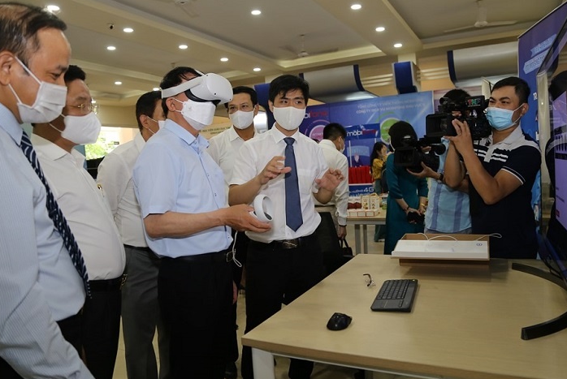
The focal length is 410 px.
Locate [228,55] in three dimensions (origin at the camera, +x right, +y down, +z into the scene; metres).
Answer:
(-1.06, -2.60, 8.00)

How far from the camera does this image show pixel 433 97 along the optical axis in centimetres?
729

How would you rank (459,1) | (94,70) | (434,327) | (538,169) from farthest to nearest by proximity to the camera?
1. (94,70)
2. (459,1)
3. (538,169)
4. (434,327)

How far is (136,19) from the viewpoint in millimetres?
5790

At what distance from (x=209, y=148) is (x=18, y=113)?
88.6 inches

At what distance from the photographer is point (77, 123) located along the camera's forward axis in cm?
171

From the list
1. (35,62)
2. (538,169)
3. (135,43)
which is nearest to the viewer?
(35,62)

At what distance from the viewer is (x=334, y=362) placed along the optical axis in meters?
1.22

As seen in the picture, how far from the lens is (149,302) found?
2299 millimetres

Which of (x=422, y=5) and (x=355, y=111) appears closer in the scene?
(x=422, y=5)

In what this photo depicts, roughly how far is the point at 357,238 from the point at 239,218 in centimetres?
310

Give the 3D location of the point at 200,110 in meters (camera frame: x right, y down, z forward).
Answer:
(-0.36, -0.34, 1.80)

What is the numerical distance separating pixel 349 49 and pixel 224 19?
3.23 meters

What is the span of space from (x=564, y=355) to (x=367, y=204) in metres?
3.57

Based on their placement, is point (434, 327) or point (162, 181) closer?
point (434, 327)

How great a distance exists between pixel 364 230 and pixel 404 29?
3.97 m

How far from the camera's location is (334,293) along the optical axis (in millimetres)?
1703

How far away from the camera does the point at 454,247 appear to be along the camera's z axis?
191 cm

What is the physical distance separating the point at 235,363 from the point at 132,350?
0.82m

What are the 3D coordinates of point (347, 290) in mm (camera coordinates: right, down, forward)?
(265, 419, 1732)

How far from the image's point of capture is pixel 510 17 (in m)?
7.04

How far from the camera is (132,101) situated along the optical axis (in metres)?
12.5

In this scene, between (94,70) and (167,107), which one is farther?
(94,70)
